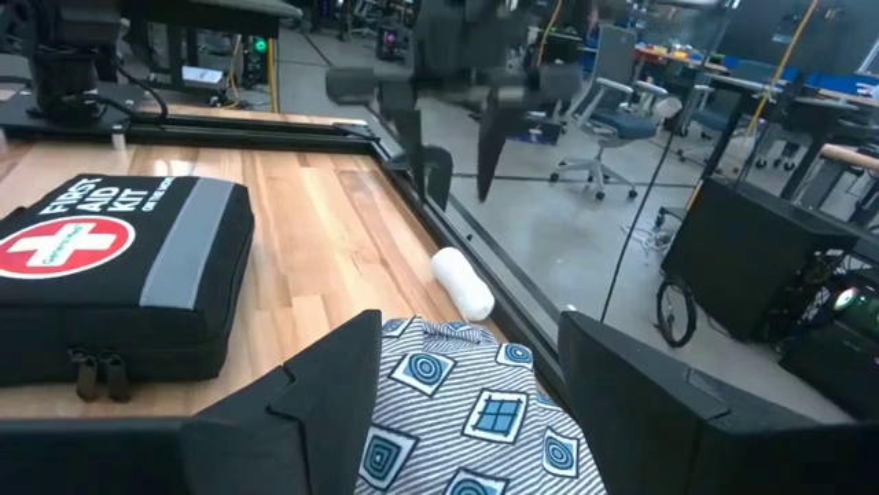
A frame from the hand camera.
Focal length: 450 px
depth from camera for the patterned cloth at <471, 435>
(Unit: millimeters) 134
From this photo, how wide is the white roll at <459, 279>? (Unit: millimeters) 28
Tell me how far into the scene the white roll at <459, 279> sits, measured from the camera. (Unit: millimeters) 375
